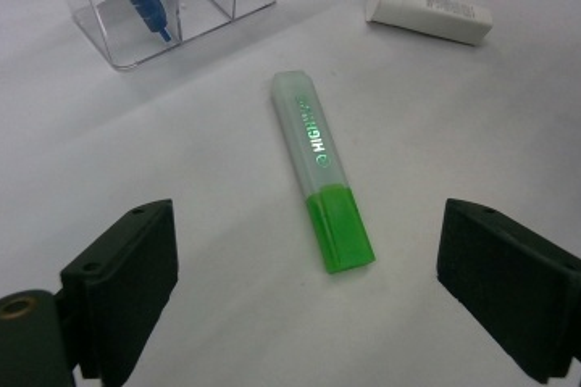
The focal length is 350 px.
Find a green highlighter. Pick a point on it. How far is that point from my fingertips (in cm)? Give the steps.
Where the fingertips would meet: at (310, 217), depth: about 11.4 cm
Green highlighter: at (321, 168), depth: about 18.5 cm
Ahead = object depth - fingertip depth = 18.5 - 11.4 = 7.1 cm
Right of the fingertips: about 1.2 cm
Down from the fingertips: about -2.1 cm
Straight-line distance = sqrt(ahead^2 + right^2 + down^2) = sqrt(7.1^2 + 1.2^2 + (-2.1)^2) = 7.5 cm
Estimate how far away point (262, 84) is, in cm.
22.1
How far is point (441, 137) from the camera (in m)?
0.225
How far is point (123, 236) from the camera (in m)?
0.075
